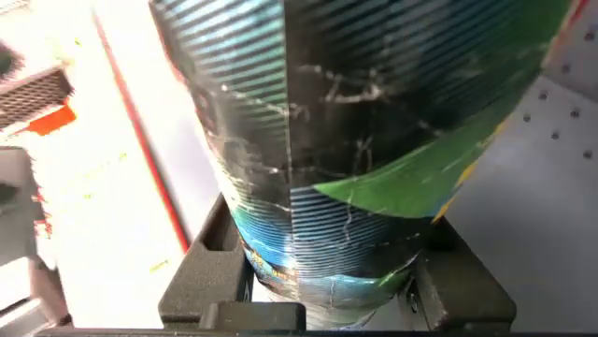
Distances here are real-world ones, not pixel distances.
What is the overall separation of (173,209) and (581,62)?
326 mm

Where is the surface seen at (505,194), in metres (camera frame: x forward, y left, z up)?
(0.245, -0.163, -0.021)

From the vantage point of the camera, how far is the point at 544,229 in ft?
0.739

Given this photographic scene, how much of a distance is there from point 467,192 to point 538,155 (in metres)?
0.069

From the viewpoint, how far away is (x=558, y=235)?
0.728ft

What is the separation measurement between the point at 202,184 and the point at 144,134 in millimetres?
109

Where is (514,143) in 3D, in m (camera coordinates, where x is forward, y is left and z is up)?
(0.270, -0.188, 0.021)

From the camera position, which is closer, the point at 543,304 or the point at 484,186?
the point at 543,304

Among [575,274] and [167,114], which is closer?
[575,274]

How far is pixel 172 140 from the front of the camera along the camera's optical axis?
32.6 cm

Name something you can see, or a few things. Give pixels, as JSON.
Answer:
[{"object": "can", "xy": [346, 140]}]

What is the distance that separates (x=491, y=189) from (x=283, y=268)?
0.774ft

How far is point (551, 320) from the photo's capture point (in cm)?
19.3

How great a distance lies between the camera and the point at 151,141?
329 millimetres

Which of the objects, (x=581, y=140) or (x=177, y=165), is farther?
(x=177, y=165)

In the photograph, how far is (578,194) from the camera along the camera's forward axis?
237 mm

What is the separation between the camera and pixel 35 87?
1.609ft

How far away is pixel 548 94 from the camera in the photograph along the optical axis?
23.3 cm
